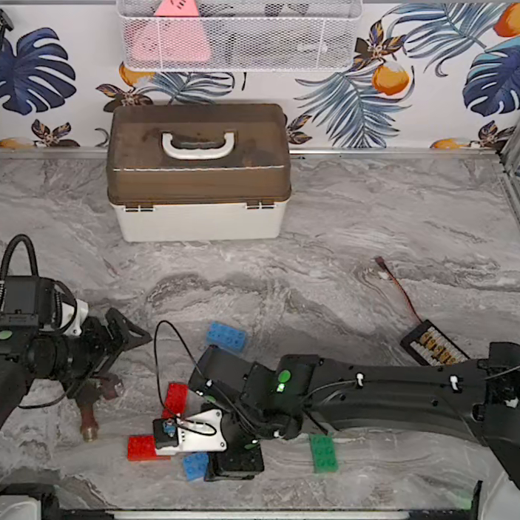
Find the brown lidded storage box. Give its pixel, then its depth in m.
(228, 178), 0.958 m
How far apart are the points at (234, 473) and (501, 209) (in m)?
0.795
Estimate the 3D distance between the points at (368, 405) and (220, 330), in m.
0.439
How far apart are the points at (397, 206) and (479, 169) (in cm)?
22.4
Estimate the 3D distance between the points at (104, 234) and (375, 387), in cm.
69.2
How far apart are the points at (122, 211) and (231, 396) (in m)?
0.438
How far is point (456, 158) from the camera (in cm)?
125.8
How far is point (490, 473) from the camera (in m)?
0.821
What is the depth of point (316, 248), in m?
1.083
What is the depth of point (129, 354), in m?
0.942
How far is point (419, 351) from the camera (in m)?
0.925
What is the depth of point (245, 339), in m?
0.945
